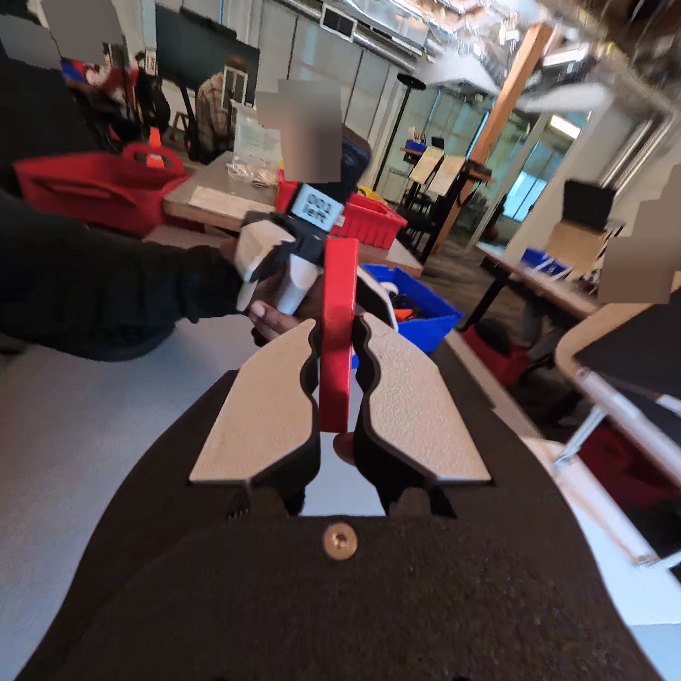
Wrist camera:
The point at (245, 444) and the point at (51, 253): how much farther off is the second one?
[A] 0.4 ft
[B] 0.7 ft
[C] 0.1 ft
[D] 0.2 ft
B
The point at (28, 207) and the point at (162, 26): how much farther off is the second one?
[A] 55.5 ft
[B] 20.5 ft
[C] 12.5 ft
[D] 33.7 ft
C
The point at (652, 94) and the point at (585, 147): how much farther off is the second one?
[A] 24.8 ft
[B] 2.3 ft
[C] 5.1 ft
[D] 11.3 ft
B
